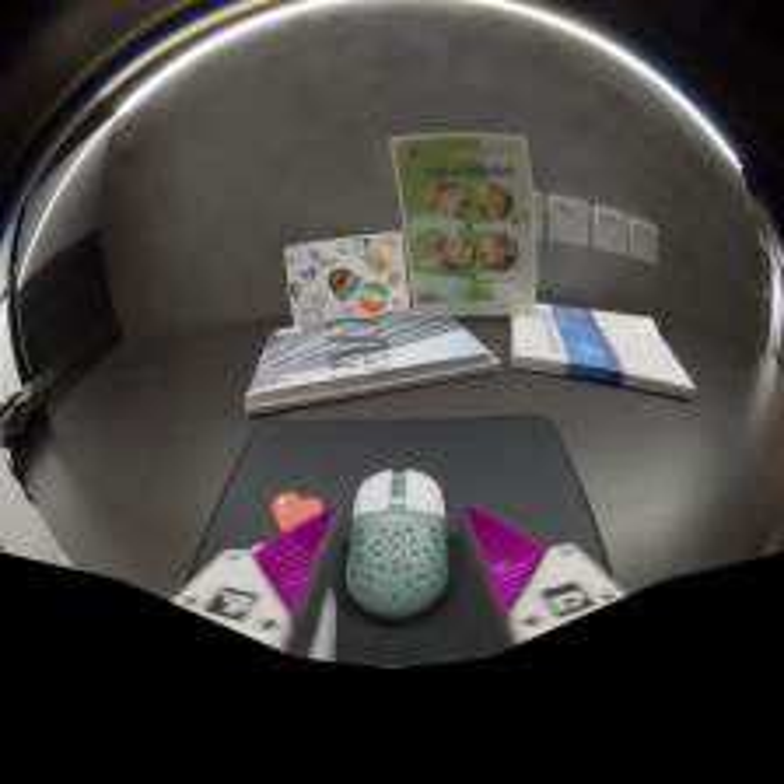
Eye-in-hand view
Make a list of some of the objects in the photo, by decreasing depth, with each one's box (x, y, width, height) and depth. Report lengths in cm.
white wall socket: [550, 196, 38, 49], 43.0 cm
white wall socket: [595, 206, 35, 50], 41.4 cm
green menu sign: [392, 133, 144, 182], 39.6 cm
striped book: [245, 312, 255, 104], 38.8 cm
white and blue book: [511, 304, 185, 95], 37.1 cm
black mouse pad: [192, 416, 417, 249], 22.4 cm
green computer mouse: [346, 469, 102, 151], 13.8 cm

